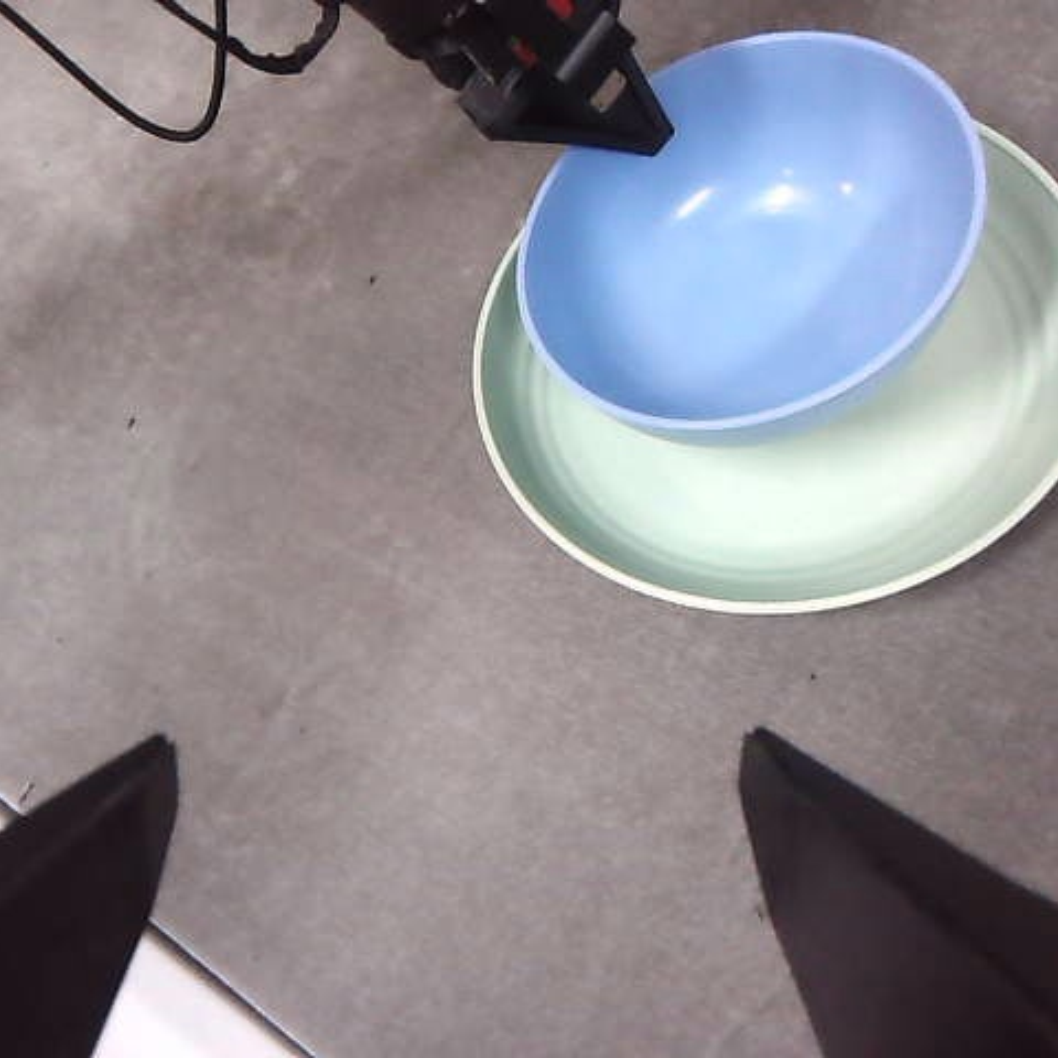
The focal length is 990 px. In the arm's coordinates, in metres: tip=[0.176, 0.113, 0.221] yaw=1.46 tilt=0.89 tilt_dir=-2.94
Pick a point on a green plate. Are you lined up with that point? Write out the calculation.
Green plate: pixel (838, 519)
Spot straight below the gripper: (695, 921)
Gap right in the picture ≈ 0.058 m
Gap up in the picture ≈ 0.119 m
Picture right, in the arm's axes = (cos(yaw), sin(yaw)) = (cos(1.46), sin(1.46)) = (0.111, 0.994)
Picture up, in the arm's axes = (-sin(yaw), cos(yaw)) = (-0.994, 0.111)
Move = gap right × picture right + gap up × picture up = 0.058 × (0.111, 0.994) + 0.119 × (-0.994, 0.111) = (-0.112, 0.071) m
Target = tip + move = (0.176, 0.113) + (-0.112, 0.071) = (0.064, 0.184) m
Length of the move = √((-0.112)² + 0.071²) = 0.133 m
Lined up (within 0.02 m)? 0.133 ≥ 0.02, so no
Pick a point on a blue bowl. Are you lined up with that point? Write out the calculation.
Blue bowl: pixel (750, 221)
Spot straight below the gripper: (695, 921)
Gap right in the picture ≈ 0.045 m
Gap up in the picture ≈ 0.229 m
Picture right, in the arm's axes = (cos(yaw), sin(yaw)) = (cos(1.46), sin(1.46)) = (0.111, 0.994)
Picture up, in the arm's axes = (-sin(yaw), cos(yaw)) = (-0.994, 0.111)
Move = gap right × picture right + gap up × picture up = 0.045 × (0.111, 0.994) + 0.229 × (-0.994, 0.111) = (-0.223, 0.070) m
Target = tip + move = (0.176, 0.113) + (-0.223, 0.070) = (-0.047, 0.183) m
Length of the move = √((-0.223)² + 0.070²) = 0.234 m
Lined up (within 0.02 m)? 0.234 ≥ 0.02, so no
